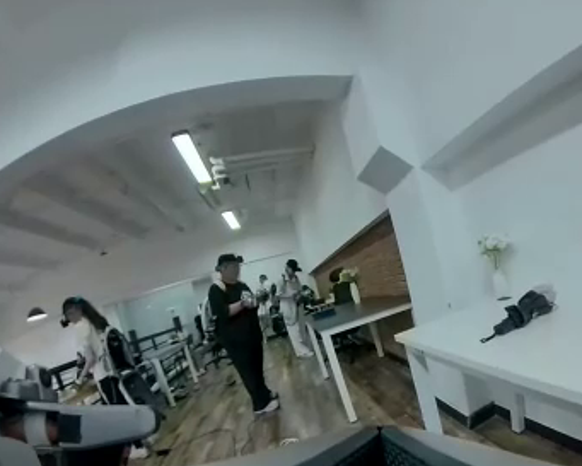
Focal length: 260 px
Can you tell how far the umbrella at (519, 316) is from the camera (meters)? roughly 0.463 m
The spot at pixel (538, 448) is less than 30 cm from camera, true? no
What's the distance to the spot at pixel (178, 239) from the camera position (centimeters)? roughly 575.4 cm
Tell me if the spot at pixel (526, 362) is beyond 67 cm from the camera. no
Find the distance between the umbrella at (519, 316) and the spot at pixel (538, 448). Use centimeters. roughly 88.1 cm
